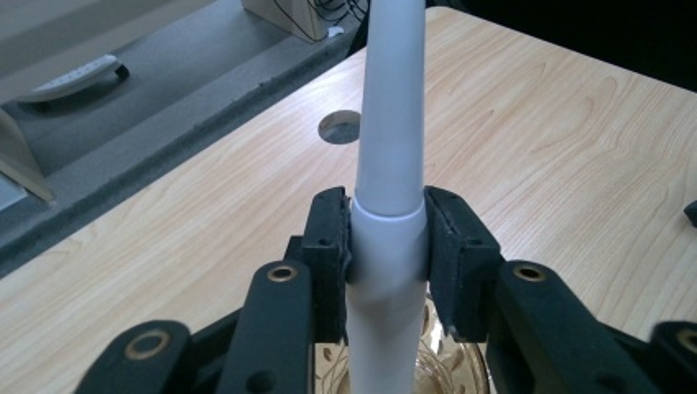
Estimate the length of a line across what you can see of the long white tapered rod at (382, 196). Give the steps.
Actual span: about 1.6 cm
Edge pixels: (356, 195), (421, 198)
Span in pixels = sqrt((421 - 356)^2 + (198 - 195)^2) = 65 px
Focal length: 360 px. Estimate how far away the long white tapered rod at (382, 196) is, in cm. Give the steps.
Depth = focal length * actual span / span in pixels = 360 * 1.6 / 65 = 8.9 cm
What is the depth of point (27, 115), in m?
1.493
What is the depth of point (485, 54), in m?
0.402
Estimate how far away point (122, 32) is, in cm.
107.6
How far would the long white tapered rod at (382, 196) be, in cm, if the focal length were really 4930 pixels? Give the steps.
Depth = focal length * actual span / span in pixels = 4930 * 1.6 / 65 = 121.4 cm
